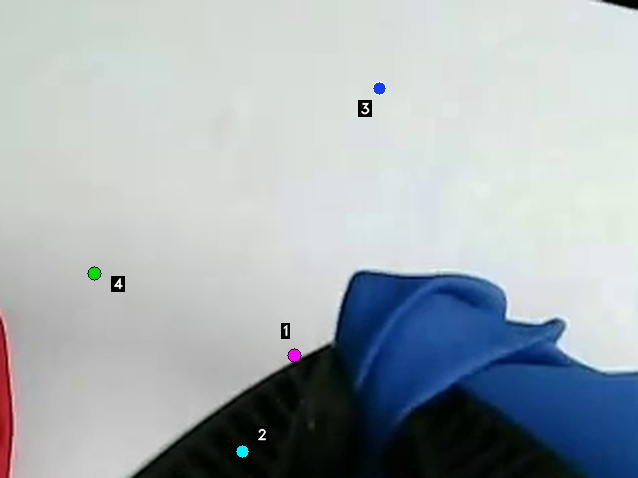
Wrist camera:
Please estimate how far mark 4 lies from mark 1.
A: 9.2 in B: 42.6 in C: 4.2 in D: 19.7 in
C

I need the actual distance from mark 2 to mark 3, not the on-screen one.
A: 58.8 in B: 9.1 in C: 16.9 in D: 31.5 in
C

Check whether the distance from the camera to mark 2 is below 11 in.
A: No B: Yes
B

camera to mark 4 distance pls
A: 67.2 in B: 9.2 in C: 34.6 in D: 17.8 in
D

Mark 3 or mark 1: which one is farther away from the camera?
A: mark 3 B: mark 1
A

